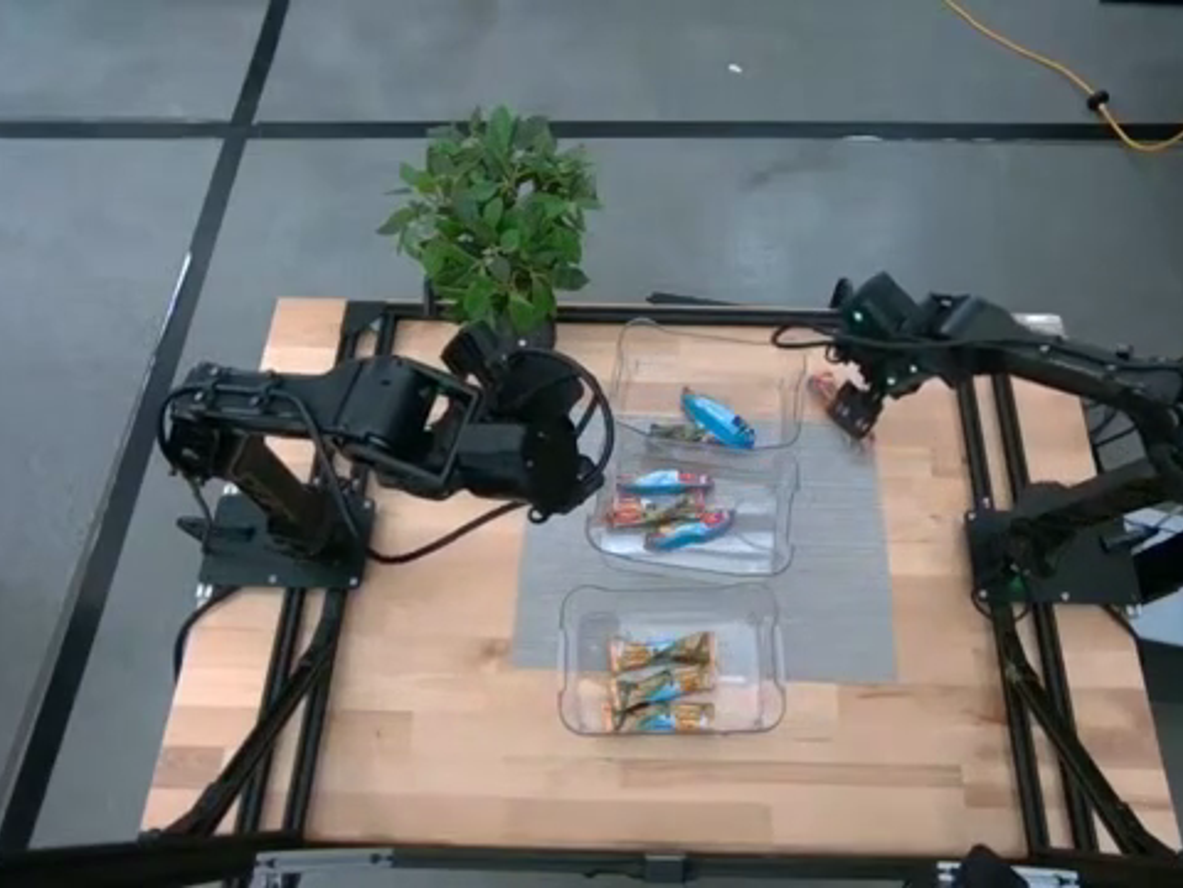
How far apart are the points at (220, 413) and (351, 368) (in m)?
0.12
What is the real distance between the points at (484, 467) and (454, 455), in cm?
2.3
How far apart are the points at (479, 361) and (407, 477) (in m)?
0.16
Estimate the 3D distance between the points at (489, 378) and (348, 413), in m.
0.17
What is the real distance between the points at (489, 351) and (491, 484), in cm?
15.7
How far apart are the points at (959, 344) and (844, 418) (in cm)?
19.4
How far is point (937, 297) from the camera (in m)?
0.85
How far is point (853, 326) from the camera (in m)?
0.95
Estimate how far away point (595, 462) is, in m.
0.67
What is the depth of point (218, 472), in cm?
69.0
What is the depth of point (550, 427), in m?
0.56
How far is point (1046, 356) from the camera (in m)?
0.74
